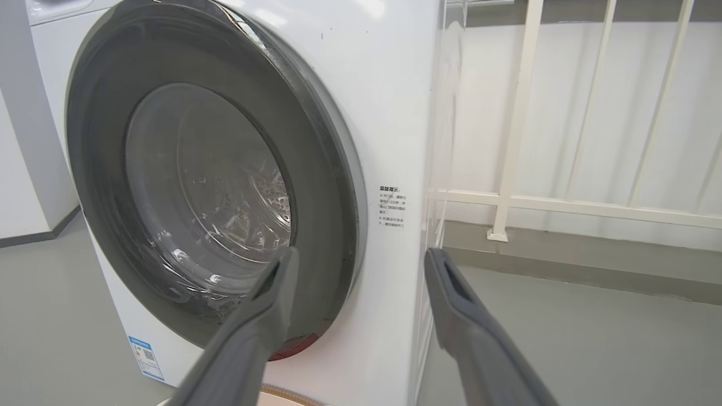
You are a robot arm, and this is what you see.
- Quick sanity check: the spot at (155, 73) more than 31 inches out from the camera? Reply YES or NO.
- NO
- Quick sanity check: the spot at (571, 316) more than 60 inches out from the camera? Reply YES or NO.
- NO
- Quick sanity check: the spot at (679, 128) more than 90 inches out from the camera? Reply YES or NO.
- NO
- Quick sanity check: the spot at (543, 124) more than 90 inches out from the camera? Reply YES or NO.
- NO
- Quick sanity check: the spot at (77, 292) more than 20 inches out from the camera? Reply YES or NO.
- YES
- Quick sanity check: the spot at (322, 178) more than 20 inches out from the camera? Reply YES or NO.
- NO
